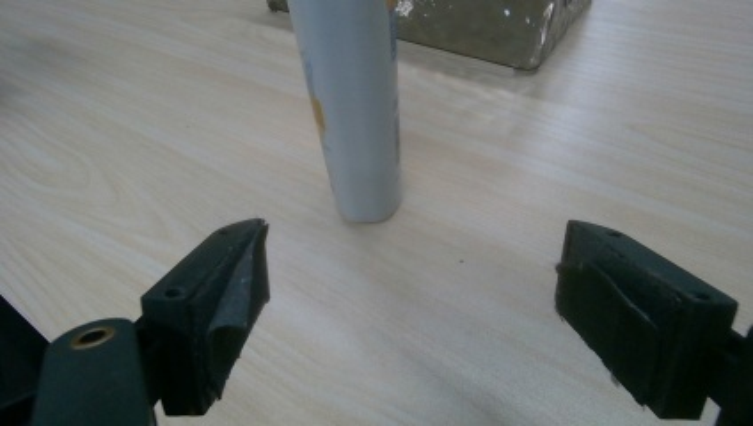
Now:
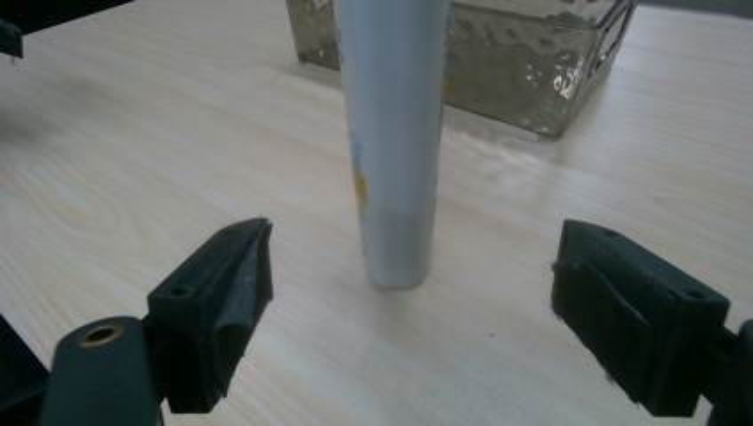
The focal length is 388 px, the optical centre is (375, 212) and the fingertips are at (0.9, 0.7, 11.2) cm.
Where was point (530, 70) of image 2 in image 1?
[502, 4]
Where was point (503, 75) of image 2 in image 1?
[476, 11]
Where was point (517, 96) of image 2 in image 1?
[492, 32]
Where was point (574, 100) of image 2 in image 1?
[549, 30]
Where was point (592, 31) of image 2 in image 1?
out of view
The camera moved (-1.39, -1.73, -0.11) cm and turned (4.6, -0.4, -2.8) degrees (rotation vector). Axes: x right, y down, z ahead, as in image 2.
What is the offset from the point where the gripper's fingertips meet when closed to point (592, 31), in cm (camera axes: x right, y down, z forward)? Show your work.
In image 1: out of view, so can't triangulate
Depth by eye ≈ 21.3 cm
Right of the camera ≈ 12.0 cm
Down from the camera ≈ -10.1 cm
Offset = (right, down, depth) - fingertips = (12.0, -10.1, 21.3) - (0.9, 0.7, 11.2) = (11.1, -10.8, 10.1) cm
Between the fingers? no
